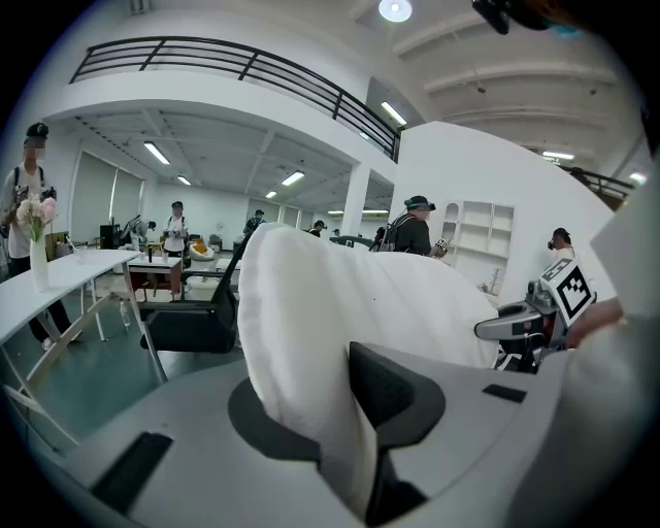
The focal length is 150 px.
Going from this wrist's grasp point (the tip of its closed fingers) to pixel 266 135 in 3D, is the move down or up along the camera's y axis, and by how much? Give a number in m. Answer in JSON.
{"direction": "up", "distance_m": 2.021}

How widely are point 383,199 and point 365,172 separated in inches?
88.42

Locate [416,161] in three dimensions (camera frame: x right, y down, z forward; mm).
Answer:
(1527, -1900, 2327)

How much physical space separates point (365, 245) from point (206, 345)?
1.632 metres

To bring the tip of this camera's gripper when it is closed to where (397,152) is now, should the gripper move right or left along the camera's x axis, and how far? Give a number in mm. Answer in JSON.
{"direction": "right", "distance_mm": 1418}

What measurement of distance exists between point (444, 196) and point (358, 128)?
188.9cm

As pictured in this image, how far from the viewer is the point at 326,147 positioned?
1963mm

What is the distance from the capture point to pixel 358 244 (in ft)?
5.852

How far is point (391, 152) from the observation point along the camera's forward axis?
108.46 inches

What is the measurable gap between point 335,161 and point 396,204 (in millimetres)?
1473

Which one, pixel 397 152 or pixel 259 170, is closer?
pixel 397 152

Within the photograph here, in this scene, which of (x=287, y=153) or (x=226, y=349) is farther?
(x=287, y=153)

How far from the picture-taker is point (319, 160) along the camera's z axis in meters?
2.787

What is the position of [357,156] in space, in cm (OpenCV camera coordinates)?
(39.6, -173.2, 215.4)

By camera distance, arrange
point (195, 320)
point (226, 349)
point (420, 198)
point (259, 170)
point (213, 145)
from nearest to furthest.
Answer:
point (195, 320), point (226, 349), point (420, 198), point (213, 145), point (259, 170)

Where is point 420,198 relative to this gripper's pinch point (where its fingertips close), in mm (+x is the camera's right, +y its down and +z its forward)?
(703, -596, 996)

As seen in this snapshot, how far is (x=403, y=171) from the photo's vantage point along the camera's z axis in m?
2.584

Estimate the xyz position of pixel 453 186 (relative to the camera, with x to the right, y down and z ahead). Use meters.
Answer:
(1.752, -1.152, 1.778)

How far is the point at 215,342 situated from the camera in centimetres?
57.1

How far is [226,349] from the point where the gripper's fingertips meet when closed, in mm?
797

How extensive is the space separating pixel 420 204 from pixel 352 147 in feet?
5.536

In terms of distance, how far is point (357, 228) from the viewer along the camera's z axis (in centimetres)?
249.1

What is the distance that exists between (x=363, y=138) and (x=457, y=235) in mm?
2061

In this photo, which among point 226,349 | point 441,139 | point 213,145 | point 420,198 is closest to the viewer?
point 226,349

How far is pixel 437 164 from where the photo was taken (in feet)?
6.450

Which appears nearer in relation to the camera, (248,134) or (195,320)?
(195,320)

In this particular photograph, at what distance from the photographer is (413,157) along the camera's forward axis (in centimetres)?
237.8
